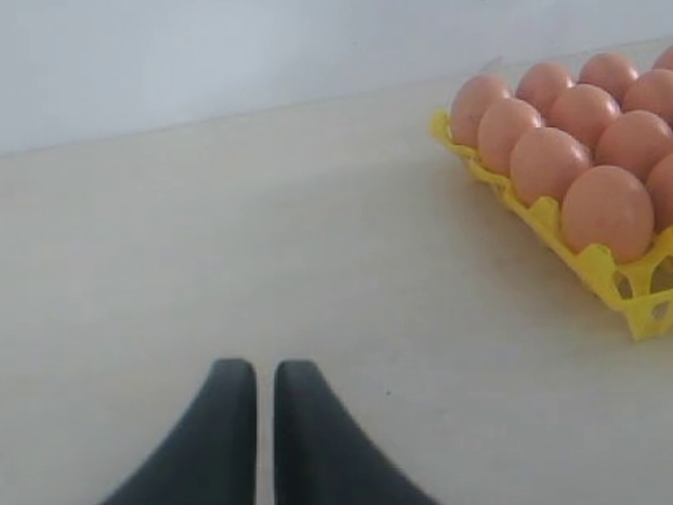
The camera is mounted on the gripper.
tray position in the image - column 662, row 287
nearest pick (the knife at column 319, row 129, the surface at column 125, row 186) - no knife in this image
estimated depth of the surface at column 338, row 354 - 41 cm
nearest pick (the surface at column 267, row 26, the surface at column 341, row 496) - the surface at column 341, row 496
